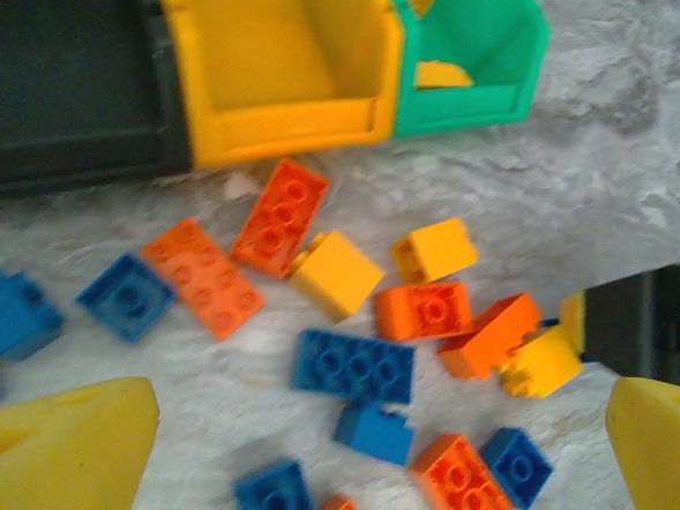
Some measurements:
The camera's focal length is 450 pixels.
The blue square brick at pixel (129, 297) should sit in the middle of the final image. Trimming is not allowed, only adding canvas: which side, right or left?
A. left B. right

A

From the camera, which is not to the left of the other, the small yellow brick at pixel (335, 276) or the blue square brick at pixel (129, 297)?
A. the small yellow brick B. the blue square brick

A

